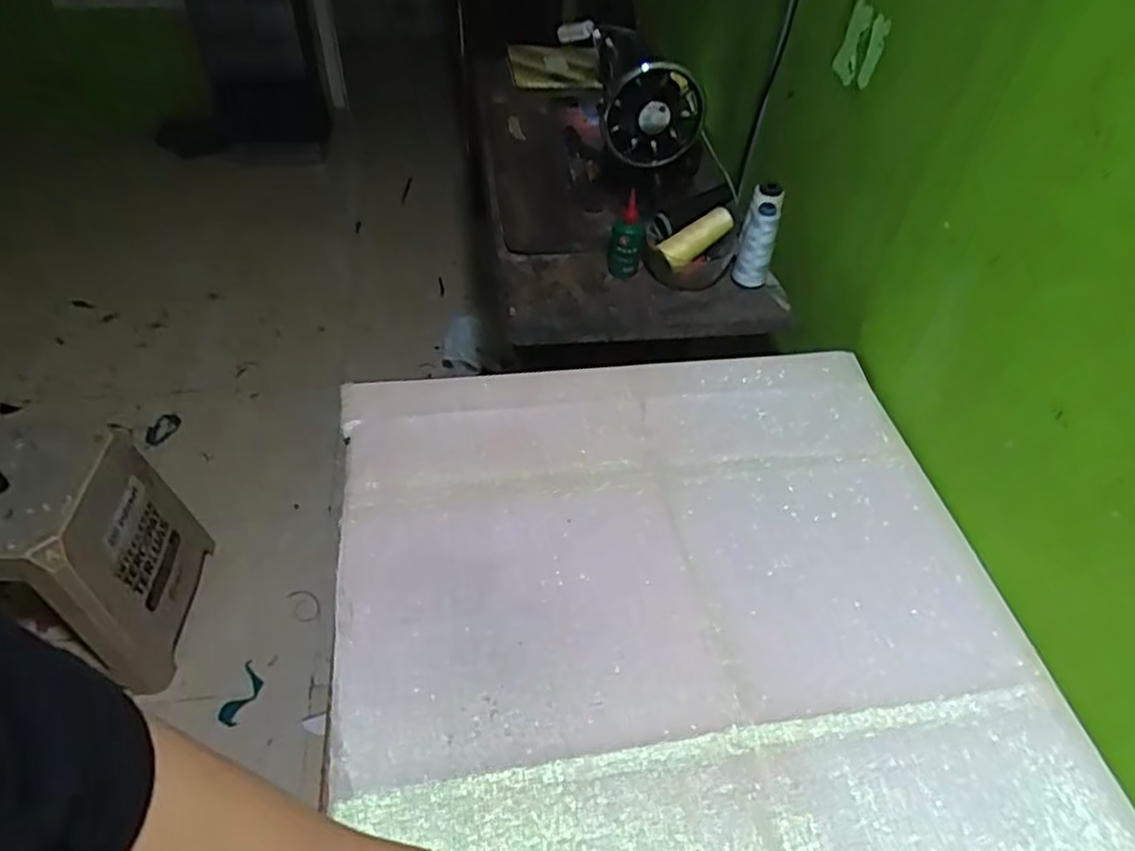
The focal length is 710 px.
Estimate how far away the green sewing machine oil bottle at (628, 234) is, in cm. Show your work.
Edge pixels: (633, 189), (620, 278)
Actual size: about 11.9 cm
Size in the image = sqrt((633 - 620)^2 + (278 - 189)^2) = 90 px
Depth = focal length * actual size / size in the image = 710 * 11.9 / 90 = 93.9 cm
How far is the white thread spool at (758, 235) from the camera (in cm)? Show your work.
Edge pixels: (770, 182), (746, 288)
Actual size: about 14.7 cm
Size in the image = sqrt((770 - 746)^2 + (288 - 182)^2) = 109 px
Depth = focal length * actual size / size in the image = 710 * 14.7 / 109 = 95.8 cm
